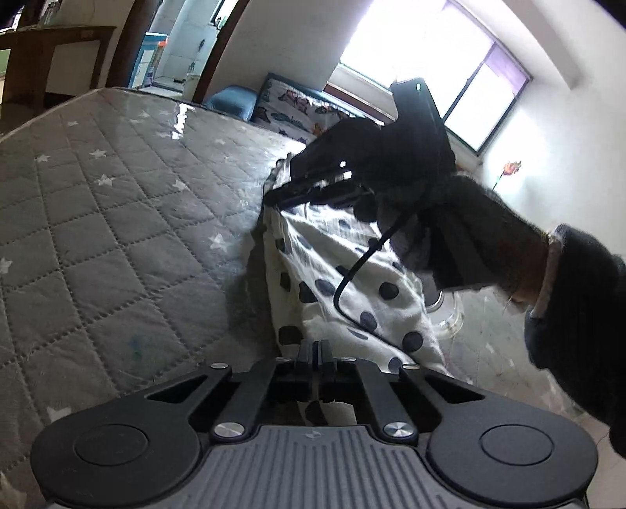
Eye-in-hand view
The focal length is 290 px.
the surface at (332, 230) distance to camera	36.9 centimetres
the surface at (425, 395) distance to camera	7.4 centimetres
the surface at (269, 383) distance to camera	8.6 centimetres
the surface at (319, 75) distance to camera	173.0 centimetres
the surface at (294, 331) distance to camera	20.4 centimetres
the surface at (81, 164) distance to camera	23.3 centimetres
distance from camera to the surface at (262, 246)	28.7 centimetres
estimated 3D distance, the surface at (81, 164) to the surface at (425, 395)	37.2 centimetres
